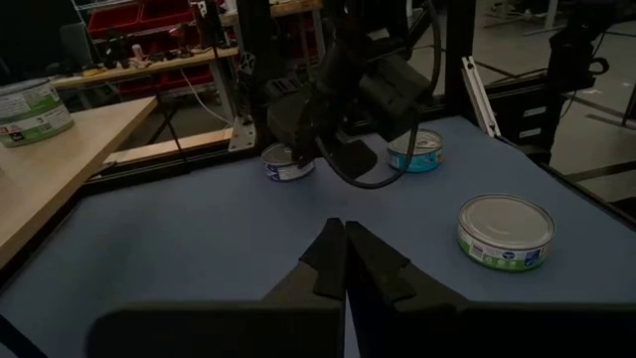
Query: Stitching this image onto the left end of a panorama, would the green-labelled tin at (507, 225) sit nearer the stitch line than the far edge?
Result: yes
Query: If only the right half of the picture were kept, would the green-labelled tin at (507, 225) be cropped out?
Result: no
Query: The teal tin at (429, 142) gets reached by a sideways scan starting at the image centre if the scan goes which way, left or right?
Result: right
